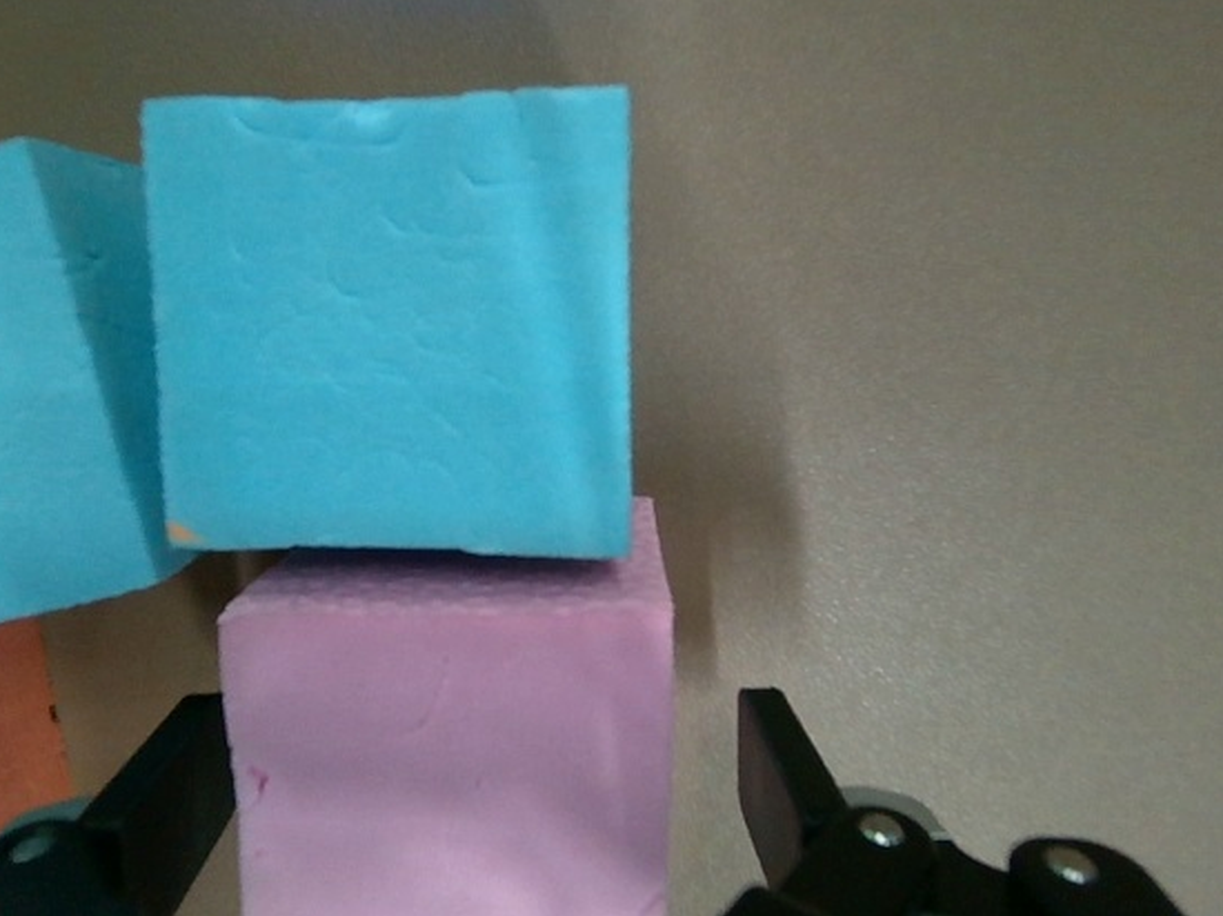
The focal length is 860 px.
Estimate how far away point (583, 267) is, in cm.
10.5
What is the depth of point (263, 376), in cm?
10.8
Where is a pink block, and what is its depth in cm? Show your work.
Position in the image: (452, 719)
Edge pixels: (227, 721), (672, 708)
Span in the image = √((672 − 227)² + (721 − 708)²) = 445 px
Physical span ≈ 5.9 cm
Distance from the camera = focal length × physical span ÷ span in the image = 860 × 5.9 ÷ 445 = 11.4 cm
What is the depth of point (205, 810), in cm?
13.7
